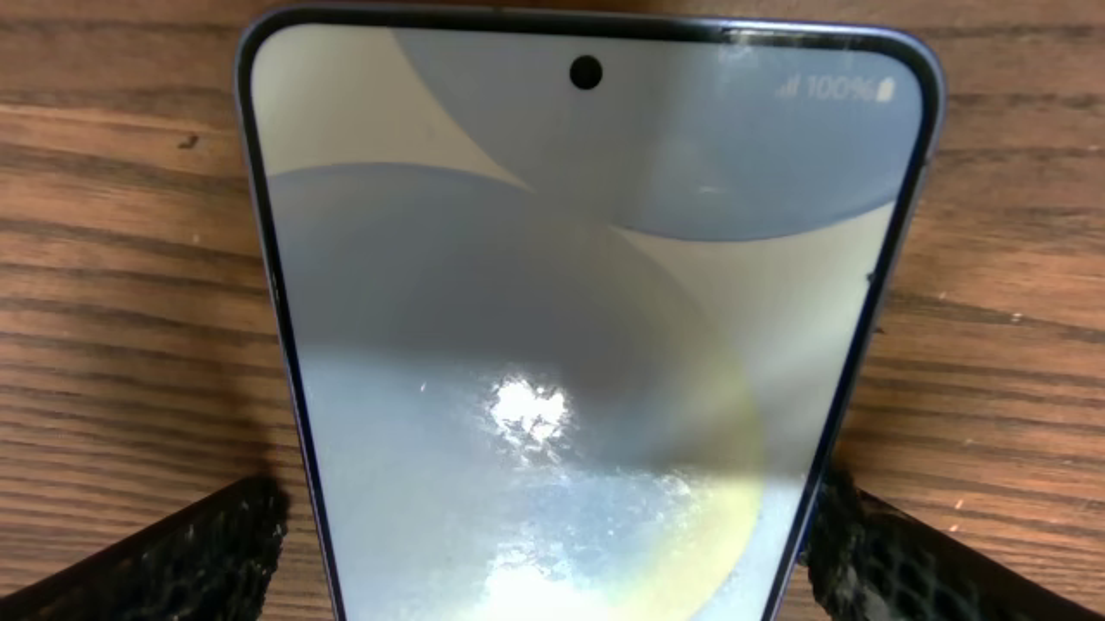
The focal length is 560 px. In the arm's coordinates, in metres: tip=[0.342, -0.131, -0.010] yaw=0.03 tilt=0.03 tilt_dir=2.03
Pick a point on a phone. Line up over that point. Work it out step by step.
Phone: at (584, 199)
Where the gripper would land: (547, 510)
Offset right in the picture ≈ 0.005 m
Offset up in the picture ≈ 0.054 m
Picture right, in the arm's axes = (cos(yaw), sin(yaw)) = (cos(0.03), sin(0.03)) = (1.000, 0.030)
Picture up, in the arm's axes = (-sin(yaw), cos(yaw)) = (-0.030, 1.000)
Move = offset right × picture right + offset up × picture up = 0.005 × (1.000, 0.030) + 0.054 × (-0.030, 1.000) = (0.003, 0.054) m
New position = tip + move = (0.342, -0.131) + (0.003, 0.054) = (0.345, -0.077) m
Distance to move = √(0.003² + 0.054²) = 0.054 m
Lined up to begin with (within 0.02 m)? 0.054 ≥ 0.02, so no
